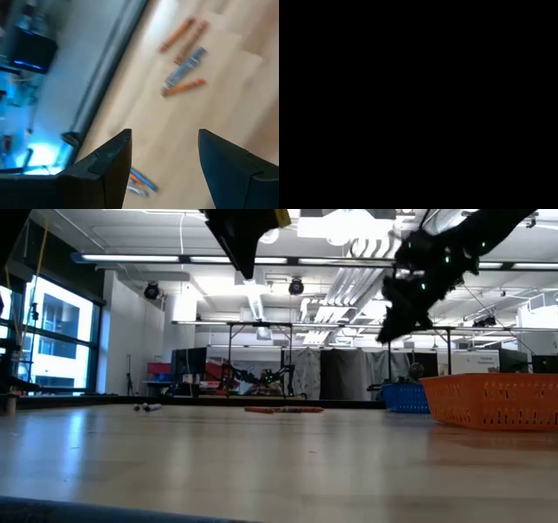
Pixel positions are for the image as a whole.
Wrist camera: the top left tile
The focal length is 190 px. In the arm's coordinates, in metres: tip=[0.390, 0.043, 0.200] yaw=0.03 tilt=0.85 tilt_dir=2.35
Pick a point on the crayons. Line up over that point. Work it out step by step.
Crayons: pixel (183, 64)
Spot straight below the gripper: (246, 145)
Offset right in the picture ≈ -0.088 m
Offset up in the picture ≈ 0.147 m
Picture right, in the arm's axes = (cos(yaw), sin(yaw)) = (cos(0.03), sin(0.03)) = (1.000, 0.030)
Picture up, in the arm's axes = (-sin(yaw), cos(yaw)) = (-0.030, 1.000)
Move = offset right × picture right + offset up × picture up = -0.088 × (1.000, 0.030) + 0.147 × (-0.030, 1.000) = (-0.092, 0.144) m
New position = tip + move = (0.390, 0.043) + (-0.092, 0.144) = (0.298, 0.187) m
Distance to move = √((-0.092)² + 0.144²) = 0.171 m
Lined up already (within 0.02 m)? 0.171 ≥ 0.02, so no
